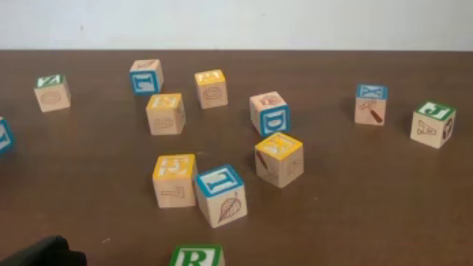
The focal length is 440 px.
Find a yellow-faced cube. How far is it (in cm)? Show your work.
Position in the image: (278, 152)
Edge pixels: (279, 133), (279, 187)
Apparent span = 187 - 133 = 54 px
Actual span: about 4.7 cm
Depth = focal length * actual span / apparent span = 440 * 4.7 / 54 = 38.3 cm
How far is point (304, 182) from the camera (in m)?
0.38
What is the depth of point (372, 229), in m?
0.33
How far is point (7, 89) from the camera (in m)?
0.55
